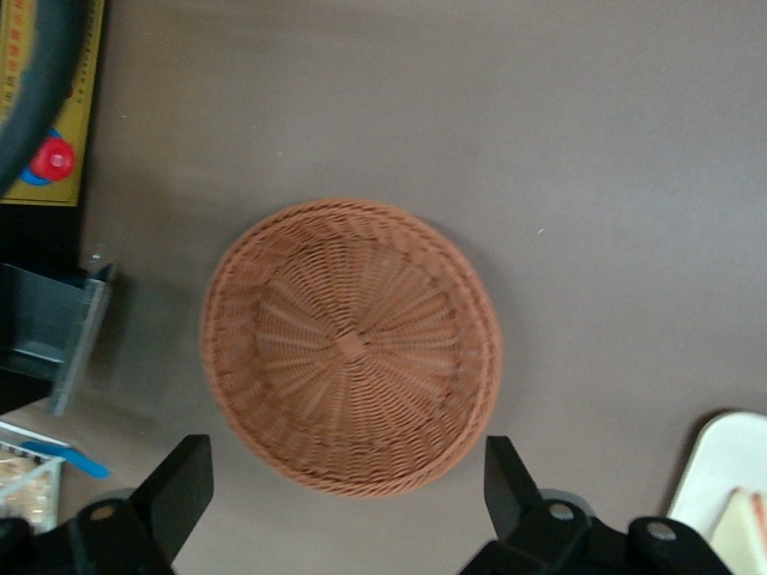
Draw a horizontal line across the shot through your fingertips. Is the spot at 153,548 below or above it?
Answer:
In the shot, the spot at 153,548 is below the fingertips.
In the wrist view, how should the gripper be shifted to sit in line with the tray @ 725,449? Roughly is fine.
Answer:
Right by 13 inches / down by 5 inches.
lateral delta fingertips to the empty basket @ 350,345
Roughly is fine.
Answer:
Left by 1 inch.
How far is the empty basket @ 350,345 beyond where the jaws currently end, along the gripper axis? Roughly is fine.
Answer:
12 inches.
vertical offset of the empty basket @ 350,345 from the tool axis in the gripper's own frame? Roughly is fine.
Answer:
Shift 2 inches down.
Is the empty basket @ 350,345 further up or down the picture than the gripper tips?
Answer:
In the picture, the empty basket @ 350,345 appears further up.
